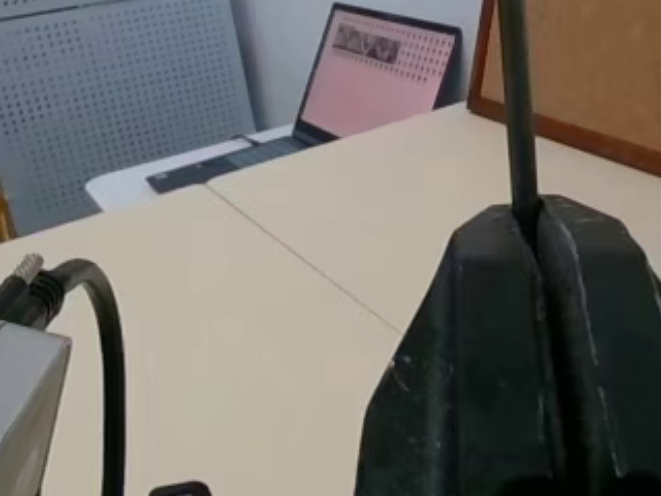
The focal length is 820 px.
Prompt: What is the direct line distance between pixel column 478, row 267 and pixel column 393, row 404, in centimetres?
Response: 1.5cm

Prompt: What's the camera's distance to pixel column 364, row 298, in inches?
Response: 21.7in

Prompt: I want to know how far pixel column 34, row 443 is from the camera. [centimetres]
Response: 13.0cm

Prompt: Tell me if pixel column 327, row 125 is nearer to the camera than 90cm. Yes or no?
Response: no

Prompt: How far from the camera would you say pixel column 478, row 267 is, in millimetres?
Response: 76mm

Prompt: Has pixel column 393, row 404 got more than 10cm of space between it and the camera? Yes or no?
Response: no

